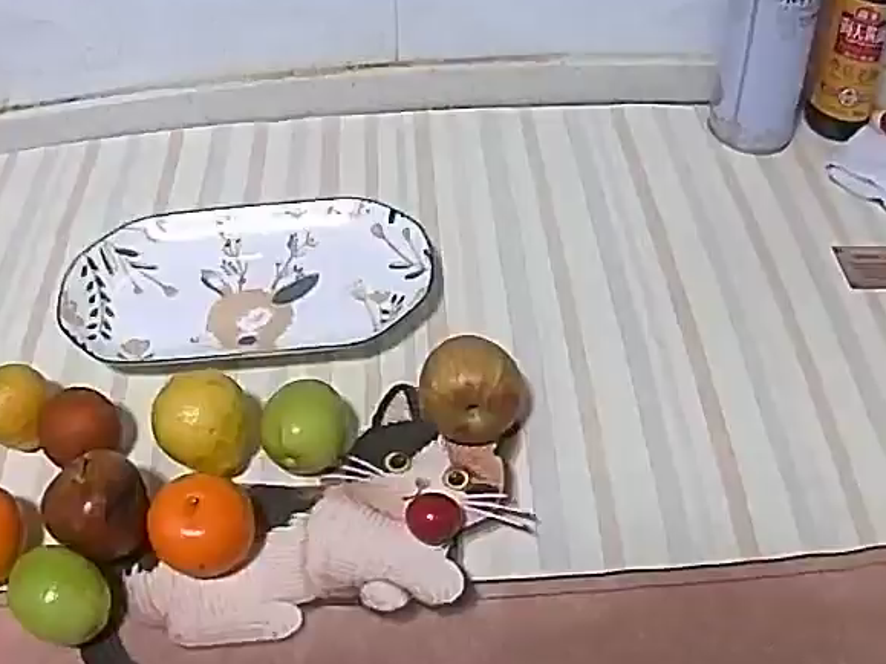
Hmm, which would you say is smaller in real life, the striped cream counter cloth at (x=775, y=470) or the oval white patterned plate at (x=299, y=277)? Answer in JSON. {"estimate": "oval white patterned plate"}
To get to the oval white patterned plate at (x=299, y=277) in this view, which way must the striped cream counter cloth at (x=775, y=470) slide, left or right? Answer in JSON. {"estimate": "left"}
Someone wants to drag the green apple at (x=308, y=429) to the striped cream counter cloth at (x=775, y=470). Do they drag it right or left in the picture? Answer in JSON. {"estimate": "right"}
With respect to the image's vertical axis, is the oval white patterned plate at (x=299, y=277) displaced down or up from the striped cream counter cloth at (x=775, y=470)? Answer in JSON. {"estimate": "up"}
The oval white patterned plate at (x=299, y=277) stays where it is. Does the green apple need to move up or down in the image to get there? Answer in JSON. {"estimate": "up"}
